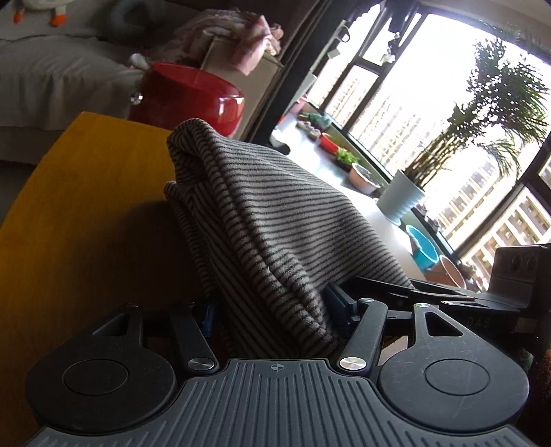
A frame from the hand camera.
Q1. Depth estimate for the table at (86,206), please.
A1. About 0.163 meters from the camera.

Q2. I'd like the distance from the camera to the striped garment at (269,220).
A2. Its depth is about 0.126 meters.

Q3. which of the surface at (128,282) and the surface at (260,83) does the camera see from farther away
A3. The surface at (260,83) is the more distant one.

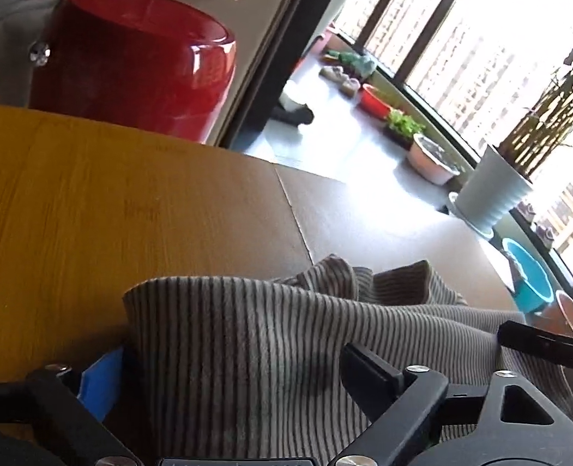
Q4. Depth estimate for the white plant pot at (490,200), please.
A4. About 1.763 meters from the camera.

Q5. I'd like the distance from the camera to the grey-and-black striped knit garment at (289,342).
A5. Its depth is about 0.153 meters.

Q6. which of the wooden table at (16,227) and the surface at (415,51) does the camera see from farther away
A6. The surface at (415,51) is the more distant one.

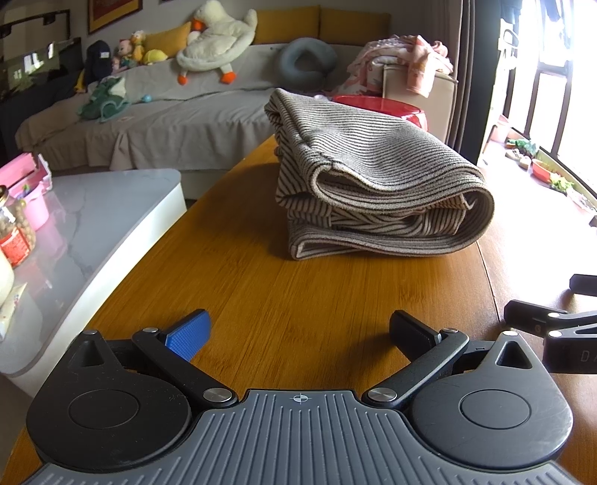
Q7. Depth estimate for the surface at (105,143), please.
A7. About 1.053 meters from the camera.

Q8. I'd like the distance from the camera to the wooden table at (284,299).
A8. Its depth is about 0.172 meters.

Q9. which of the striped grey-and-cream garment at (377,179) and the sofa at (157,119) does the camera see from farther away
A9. The sofa is the more distant one.

